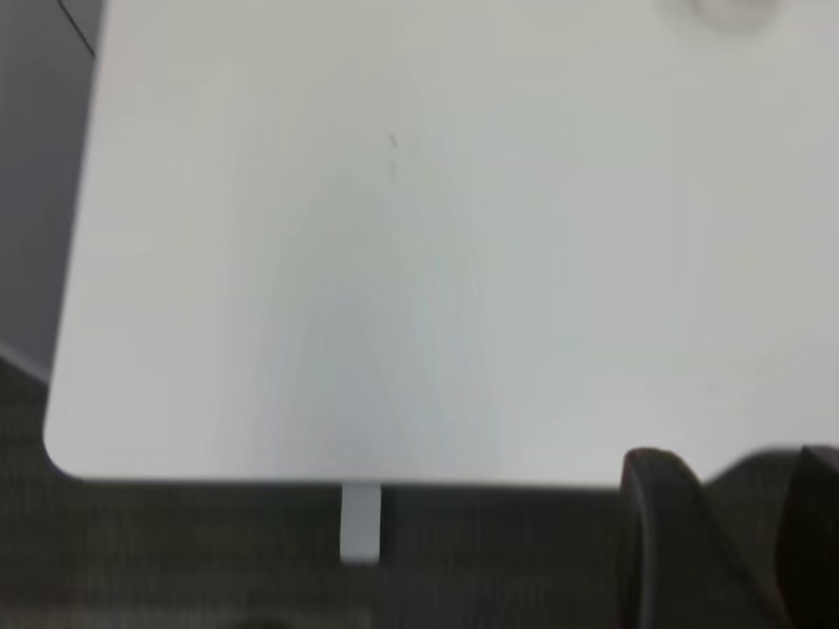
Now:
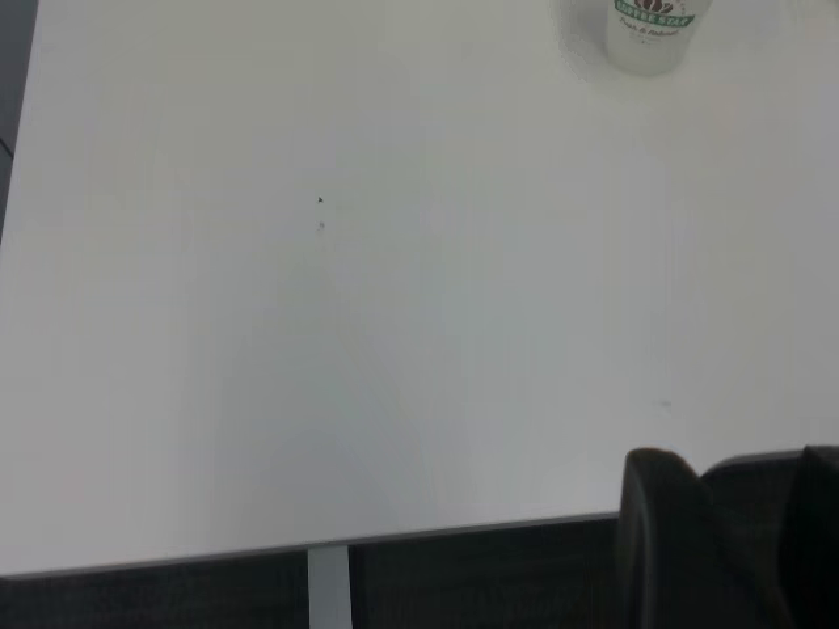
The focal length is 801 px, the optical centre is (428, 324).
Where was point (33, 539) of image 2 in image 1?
[109, 445]
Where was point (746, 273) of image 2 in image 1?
[810, 261]
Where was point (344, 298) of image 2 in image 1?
[409, 247]
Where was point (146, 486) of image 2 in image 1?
[213, 408]
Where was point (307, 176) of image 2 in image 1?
[383, 119]
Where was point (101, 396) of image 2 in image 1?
[176, 319]
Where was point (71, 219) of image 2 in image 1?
[154, 142]
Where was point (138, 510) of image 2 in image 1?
[205, 429]
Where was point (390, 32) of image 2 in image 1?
out of view
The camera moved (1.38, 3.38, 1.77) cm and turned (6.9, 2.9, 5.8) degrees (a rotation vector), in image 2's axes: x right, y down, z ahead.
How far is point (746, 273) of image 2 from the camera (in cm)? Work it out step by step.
Same point in image 1: (810, 261)
Lens distortion: small
Corrected for the turn = (810, 261) rotated by (-6.9, -2.9, -5.8) degrees = (756, 323)
Shift in y = 323 − 273 = 50 px
Pixels from centre = 323 − 324 = -1 px
Depth = (focal length × move down − pixels from centre × move ahead) / shift = (801 × 3.38 − (-1) × 1.77) / 50 = (2707.38 − (-1.77)) / 50 = 2709.15 / 50 = 54.2 cm
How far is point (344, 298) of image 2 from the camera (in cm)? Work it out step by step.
Same point in image 1: (409, 247)
Lens distortion: small
Corrected for the turn = (409, 247) rotated by (-6.9, -2.9, -5.8) degrees = (366, 348)
Shift in y = 348 − 298 = 50 px
Pixels from centre = 348 − 324 = 24 px
Depth = (focal length × move down − pixels from centre × move ahead) / shift = (801 × 3.38 − 24 × 1.77) / 50 = (2707.38 − 42.48) / 50 = 2664.9 / 50 = 53.3 cm
